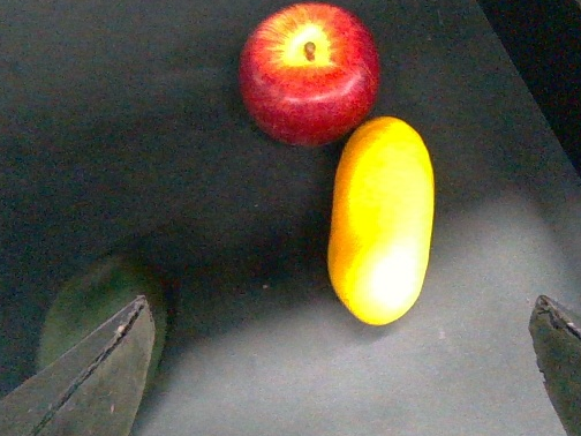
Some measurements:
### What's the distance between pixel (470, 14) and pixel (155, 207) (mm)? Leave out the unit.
262

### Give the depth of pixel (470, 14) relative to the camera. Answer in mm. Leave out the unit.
329

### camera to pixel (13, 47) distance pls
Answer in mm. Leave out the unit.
304

